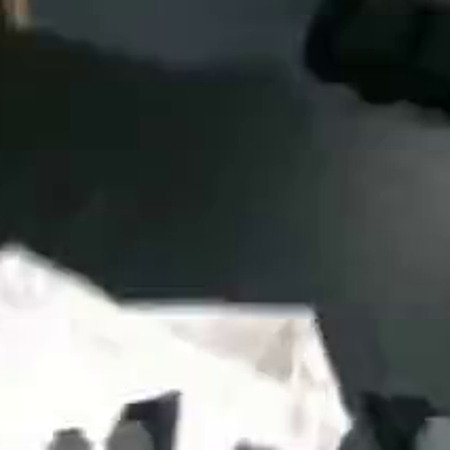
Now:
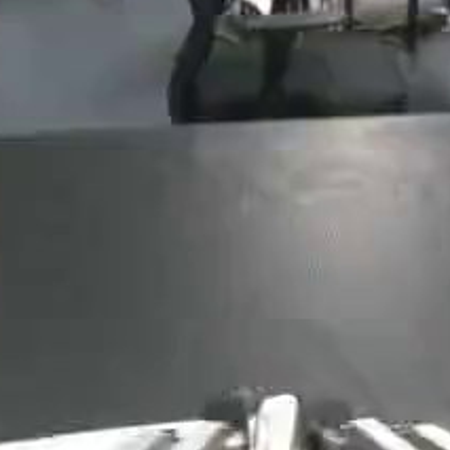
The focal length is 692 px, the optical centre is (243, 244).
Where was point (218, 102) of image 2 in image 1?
[354, 52]
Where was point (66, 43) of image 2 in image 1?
out of view
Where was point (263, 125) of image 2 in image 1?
[381, 122]
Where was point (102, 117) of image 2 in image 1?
[239, 30]
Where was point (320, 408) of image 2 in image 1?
[350, 361]
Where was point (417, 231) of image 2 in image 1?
out of view
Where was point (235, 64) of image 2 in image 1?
[379, 25]
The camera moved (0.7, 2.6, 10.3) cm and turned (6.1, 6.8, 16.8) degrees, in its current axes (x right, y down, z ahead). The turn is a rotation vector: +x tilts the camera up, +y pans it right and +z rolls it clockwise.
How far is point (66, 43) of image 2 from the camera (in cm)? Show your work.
Same point in image 1: out of view, so can't triangulate
Depth ~ 380.5 cm
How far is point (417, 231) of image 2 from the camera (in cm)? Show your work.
Same point in image 1: out of view, so can't triangulate
Depth ~ 35.7 cm
